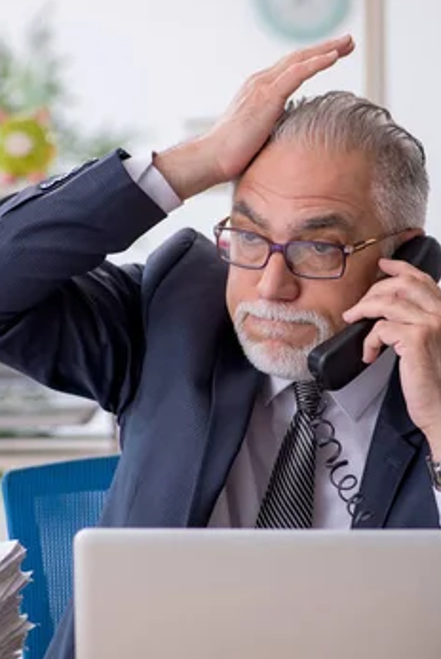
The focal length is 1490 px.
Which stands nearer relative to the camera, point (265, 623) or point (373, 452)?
point (265, 623)

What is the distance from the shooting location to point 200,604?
1.24 m

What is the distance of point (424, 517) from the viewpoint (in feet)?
5.73

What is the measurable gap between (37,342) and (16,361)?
4 cm

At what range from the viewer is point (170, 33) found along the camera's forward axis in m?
4.68

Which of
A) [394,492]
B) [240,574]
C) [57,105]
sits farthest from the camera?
[57,105]

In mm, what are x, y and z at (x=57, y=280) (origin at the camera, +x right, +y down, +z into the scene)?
(-211, -64, 1945)

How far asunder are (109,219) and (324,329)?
30 cm

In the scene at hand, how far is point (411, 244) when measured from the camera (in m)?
1.98

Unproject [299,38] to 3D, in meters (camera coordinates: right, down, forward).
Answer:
(0.25, -0.92, 4.71)

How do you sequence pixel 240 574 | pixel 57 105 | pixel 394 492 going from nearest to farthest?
pixel 240 574
pixel 394 492
pixel 57 105

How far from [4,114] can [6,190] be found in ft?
0.79

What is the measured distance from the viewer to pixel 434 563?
4.07 feet

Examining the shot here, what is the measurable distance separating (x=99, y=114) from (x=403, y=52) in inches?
37.9

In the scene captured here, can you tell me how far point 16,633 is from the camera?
144cm

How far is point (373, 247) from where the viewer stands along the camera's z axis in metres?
1.94

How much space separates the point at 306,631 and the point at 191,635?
0.10 m

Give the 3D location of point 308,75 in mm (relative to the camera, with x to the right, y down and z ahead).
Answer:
(110, -316, 1853)

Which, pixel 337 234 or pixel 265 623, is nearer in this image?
pixel 265 623

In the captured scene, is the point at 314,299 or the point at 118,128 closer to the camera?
the point at 314,299

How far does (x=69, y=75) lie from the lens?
15.3 feet

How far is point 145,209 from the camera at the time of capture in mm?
1889

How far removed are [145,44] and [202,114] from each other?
0.29m
